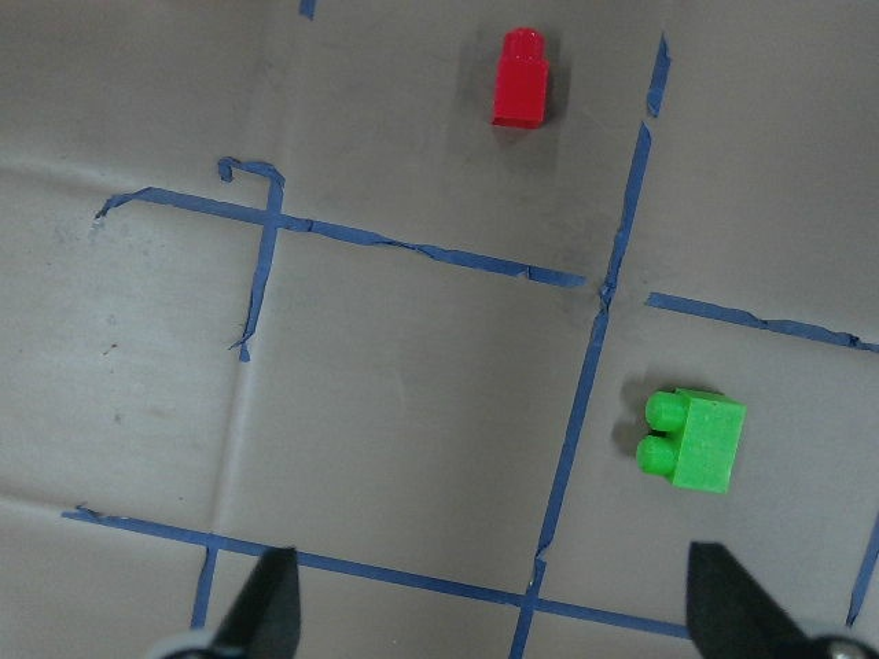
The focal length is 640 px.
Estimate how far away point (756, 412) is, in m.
0.456
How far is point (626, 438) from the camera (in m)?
0.460
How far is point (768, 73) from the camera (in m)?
0.422
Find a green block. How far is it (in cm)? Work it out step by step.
Location: (691, 445)
Edge pixels: (680, 486), (699, 391)
Size in pixels = √((699 - 680)² + (486 - 391)²) = 97 px
Real size ≈ 6.5 cm
Distance from the camera = focal length × real size / size in pixels = 640 × 6.5 / 97 = 42.9 cm
